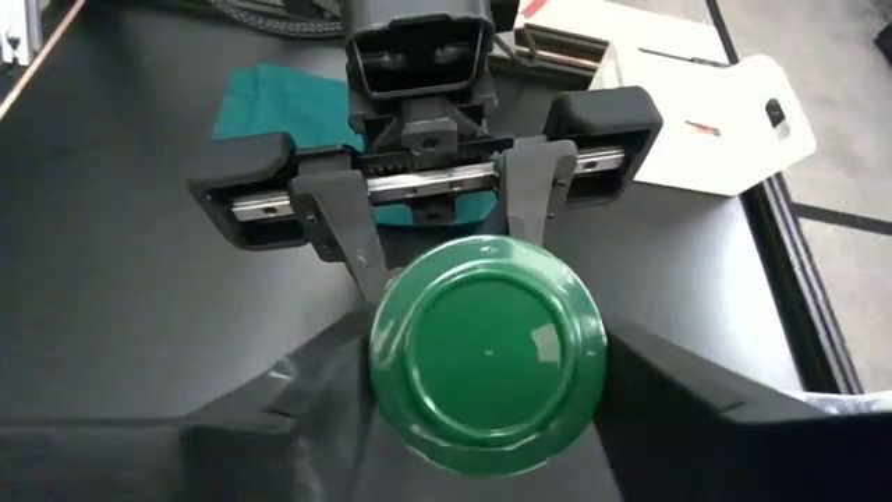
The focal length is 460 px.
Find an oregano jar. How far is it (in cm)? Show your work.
Pixel: (487, 347)
Edge pixels: (487, 234), (487, 474)
Size in the image = 474 - 234 = 240 px
Real size ≈ 4.5 cm
Depth = focal length * real size / size in the image = 460 * 4.5 / 240 = 8.6 cm
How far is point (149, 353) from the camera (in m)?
0.307
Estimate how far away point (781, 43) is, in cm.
237.5
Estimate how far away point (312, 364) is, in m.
0.073
